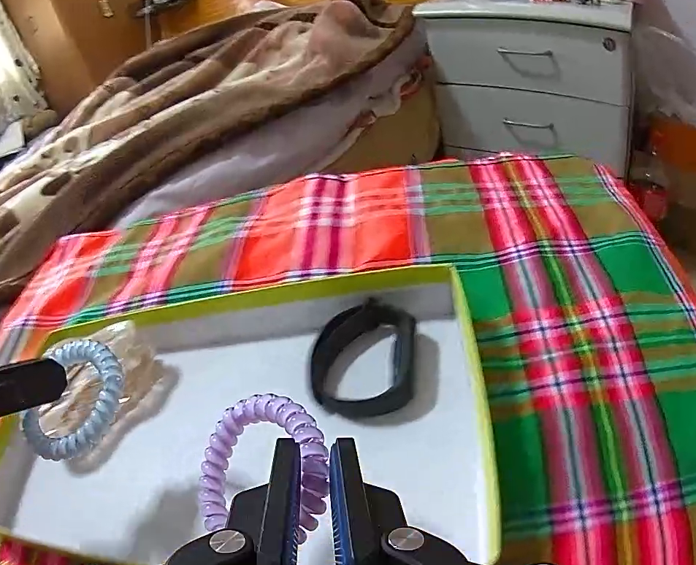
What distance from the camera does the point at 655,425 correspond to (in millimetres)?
166

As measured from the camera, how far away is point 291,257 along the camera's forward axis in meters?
0.309

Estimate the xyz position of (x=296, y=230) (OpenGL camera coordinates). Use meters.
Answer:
(-0.038, 0.039, -0.328)

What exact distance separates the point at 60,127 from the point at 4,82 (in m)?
1.349

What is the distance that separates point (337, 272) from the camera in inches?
11.61

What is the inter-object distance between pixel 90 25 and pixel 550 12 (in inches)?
72.70

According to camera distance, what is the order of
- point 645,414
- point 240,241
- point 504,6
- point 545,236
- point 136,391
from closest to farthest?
point 645,414 → point 136,391 → point 545,236 → point 240,241 → point 504,6

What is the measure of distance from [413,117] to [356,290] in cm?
72.5

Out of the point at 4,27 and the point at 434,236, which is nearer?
the point at 434,236

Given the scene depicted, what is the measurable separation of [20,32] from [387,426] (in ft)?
8.981

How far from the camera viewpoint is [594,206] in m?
0.294

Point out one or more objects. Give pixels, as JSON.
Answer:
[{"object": "purple coil hair tie", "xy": [234, 435]}]

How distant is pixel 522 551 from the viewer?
0.473 ft

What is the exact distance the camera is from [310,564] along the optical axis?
0.155 meters

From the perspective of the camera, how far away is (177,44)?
122.9 centimetres

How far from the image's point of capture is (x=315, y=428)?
132mm

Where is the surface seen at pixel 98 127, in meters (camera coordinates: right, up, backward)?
(-0.606, 0.409, -0.956)
